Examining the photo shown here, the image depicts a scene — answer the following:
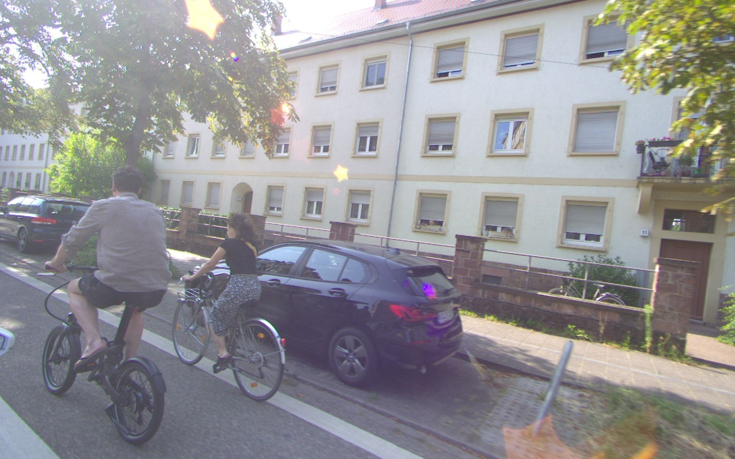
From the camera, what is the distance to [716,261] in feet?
34.9

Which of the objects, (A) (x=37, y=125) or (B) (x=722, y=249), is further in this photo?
(A) (x=37, y=125)

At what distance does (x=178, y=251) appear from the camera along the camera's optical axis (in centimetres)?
251

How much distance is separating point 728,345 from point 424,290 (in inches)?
330

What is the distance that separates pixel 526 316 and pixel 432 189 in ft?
28.0

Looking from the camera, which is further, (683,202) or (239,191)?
(239,191)

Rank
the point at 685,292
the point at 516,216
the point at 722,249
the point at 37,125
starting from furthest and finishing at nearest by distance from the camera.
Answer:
the point at 37,125 → the point at 516,216 → the point at 722,249 → the point at 685,292

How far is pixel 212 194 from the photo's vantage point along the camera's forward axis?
914 inches

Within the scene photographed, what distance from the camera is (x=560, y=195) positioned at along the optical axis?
1285 cm

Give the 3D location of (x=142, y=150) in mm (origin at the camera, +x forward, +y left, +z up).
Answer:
(9068, 5444, 2072)

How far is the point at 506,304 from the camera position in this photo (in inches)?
308

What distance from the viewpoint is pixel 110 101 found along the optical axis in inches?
326

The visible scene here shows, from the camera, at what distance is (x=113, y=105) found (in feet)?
27.7

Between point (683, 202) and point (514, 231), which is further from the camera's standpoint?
point (514, 231)

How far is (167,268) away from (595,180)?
13.3m

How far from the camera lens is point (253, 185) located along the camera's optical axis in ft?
69.0

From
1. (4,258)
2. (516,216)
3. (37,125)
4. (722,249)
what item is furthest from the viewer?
(37,125)

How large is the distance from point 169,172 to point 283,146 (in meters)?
10.4

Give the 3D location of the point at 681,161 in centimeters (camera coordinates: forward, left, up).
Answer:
(388, -321, 78)

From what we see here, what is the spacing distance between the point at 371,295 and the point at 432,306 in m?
0.65

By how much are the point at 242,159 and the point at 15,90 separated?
9612mm

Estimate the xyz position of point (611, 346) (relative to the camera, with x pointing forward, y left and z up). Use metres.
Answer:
(6.70, -4.30, -1.82)

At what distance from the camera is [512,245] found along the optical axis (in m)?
13.6
